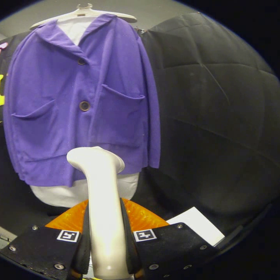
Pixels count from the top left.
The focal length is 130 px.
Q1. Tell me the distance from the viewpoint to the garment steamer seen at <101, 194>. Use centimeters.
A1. 11.1 centimeters

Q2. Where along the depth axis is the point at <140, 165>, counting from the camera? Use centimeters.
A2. 33.3 centimeters

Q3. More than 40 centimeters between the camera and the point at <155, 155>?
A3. no

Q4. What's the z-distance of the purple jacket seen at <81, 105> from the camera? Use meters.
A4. 0.233 meters

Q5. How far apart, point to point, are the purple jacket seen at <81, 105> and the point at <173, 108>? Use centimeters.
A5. 60.6 centimeters

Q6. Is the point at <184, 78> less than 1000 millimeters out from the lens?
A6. yes

